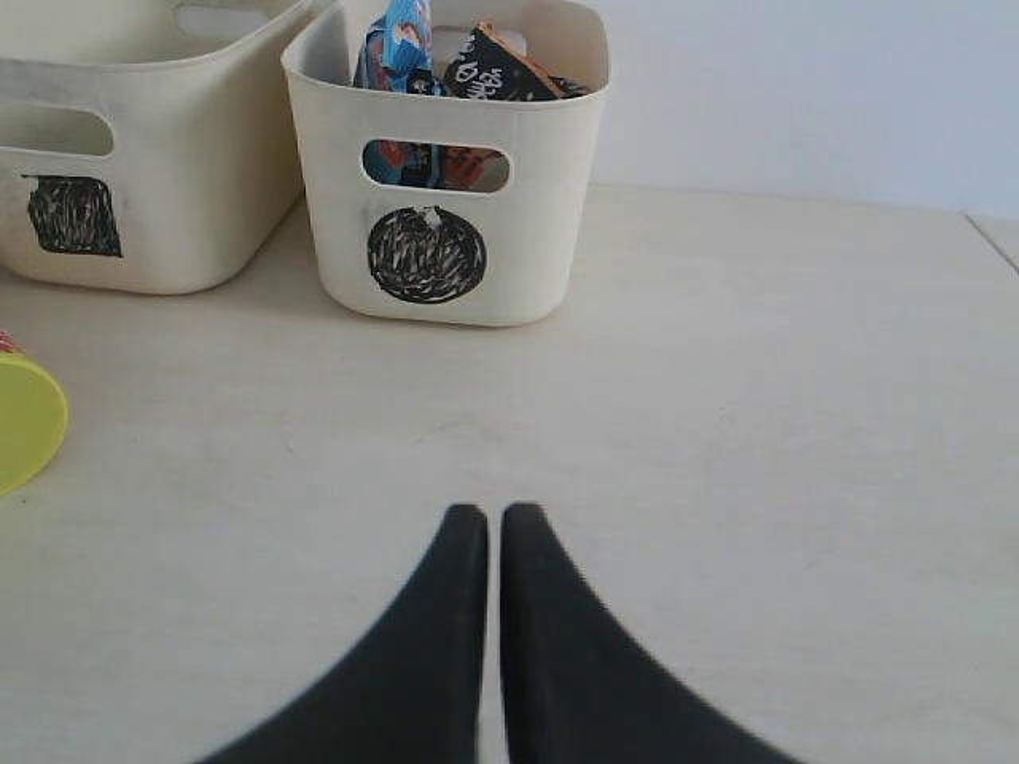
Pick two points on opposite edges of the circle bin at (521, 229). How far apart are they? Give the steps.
True span ≈ 15.6 cm
Edge pixels: (303, 163), (591, 163)
Span in the image = 591 - 303 = 288 px
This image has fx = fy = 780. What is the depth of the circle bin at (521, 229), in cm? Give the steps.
Depth = focal length · true span / span in the image = 780 · 15.6 / 288 = 42.2 cm
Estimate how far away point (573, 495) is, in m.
0.369
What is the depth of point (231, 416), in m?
0.401
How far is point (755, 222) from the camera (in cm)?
62.0
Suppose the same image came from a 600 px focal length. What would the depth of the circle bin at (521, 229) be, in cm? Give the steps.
Depth = focal length · true span / span in the image = 600 · 15.6 / 288 = 32.5 cm
